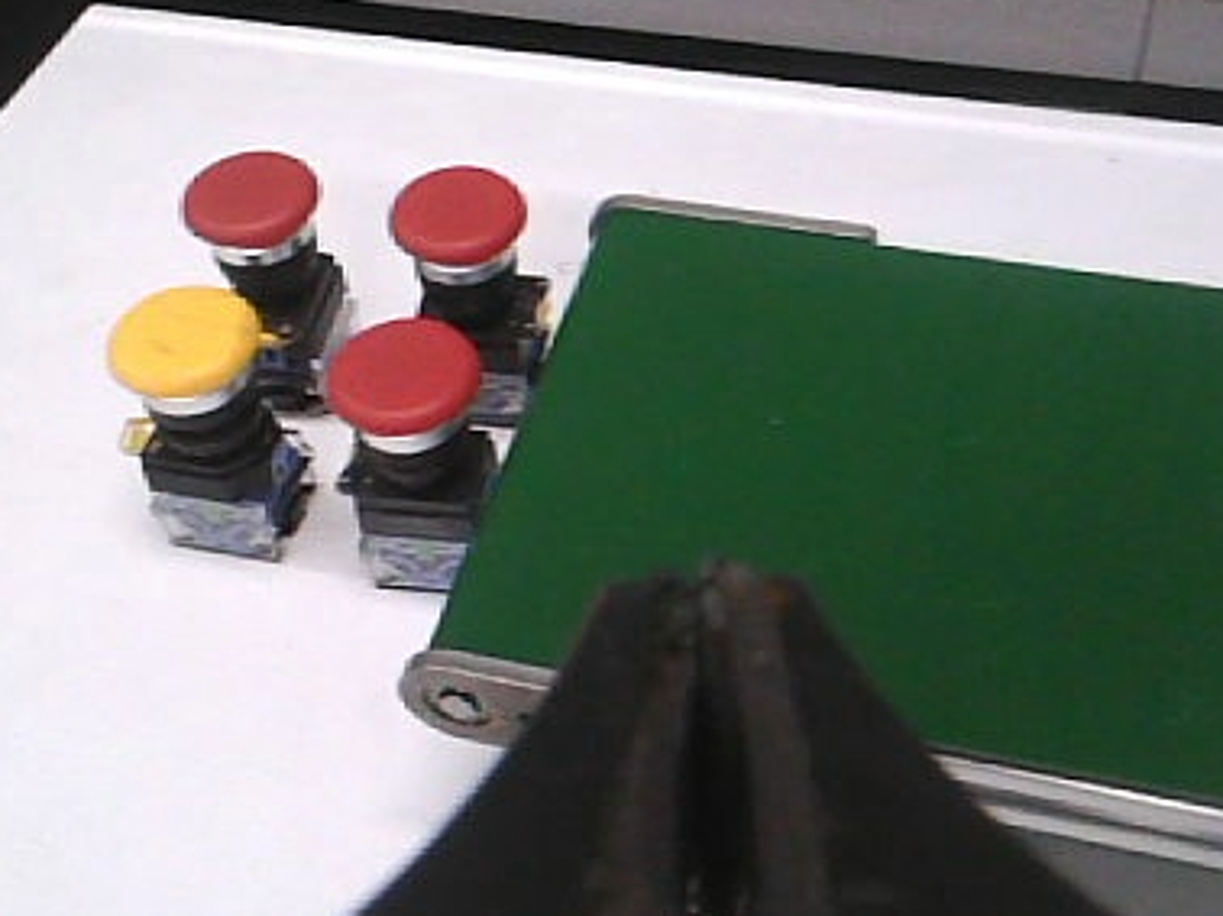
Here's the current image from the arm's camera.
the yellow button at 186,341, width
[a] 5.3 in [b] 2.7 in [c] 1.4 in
[c]

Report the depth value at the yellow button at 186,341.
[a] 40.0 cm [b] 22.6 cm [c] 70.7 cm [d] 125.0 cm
[a]

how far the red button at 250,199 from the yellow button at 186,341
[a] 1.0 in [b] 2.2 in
[b]

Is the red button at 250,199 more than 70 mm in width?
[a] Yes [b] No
[b]

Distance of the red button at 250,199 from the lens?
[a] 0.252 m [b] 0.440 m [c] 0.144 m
[b]

